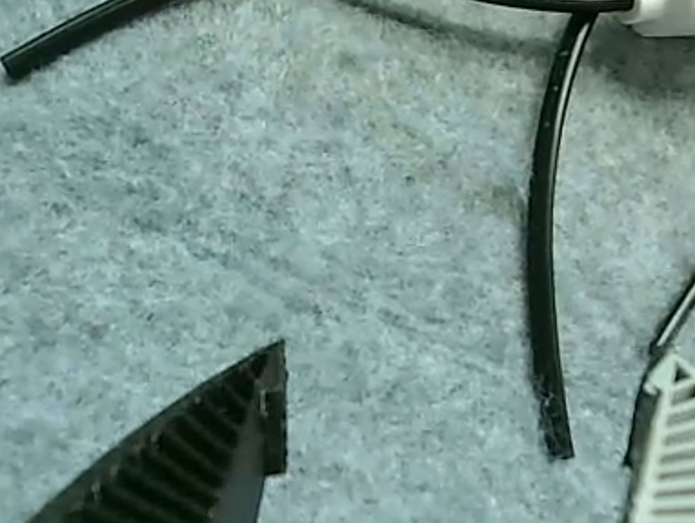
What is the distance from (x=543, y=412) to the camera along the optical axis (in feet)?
0.548

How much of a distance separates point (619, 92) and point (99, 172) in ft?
0.375

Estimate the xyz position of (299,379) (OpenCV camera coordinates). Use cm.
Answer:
(-0.9, 2.3, 15.9)

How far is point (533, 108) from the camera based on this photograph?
18.0 centimetres

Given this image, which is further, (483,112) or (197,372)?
(483,112)

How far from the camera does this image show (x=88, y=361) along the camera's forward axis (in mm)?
151

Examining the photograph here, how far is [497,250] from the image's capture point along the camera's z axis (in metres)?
0.172

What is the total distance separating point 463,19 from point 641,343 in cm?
8.0

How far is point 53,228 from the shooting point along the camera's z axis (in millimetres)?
154

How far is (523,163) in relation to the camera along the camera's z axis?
177 millimetres

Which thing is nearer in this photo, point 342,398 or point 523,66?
point 342,398

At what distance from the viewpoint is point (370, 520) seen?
15.7 cm

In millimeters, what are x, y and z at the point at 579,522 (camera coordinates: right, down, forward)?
(46, 52, 166)

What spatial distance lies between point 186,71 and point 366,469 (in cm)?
8.6

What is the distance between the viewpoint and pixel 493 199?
0.570ft

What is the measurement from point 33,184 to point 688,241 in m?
0.138

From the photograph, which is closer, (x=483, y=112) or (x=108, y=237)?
(x=108, y=237)

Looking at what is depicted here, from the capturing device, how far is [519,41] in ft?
0.597

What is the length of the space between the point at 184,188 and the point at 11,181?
32 mm

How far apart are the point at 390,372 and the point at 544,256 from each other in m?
0.040

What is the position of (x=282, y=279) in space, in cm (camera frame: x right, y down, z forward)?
(-1.3, 0.4, 16.1)
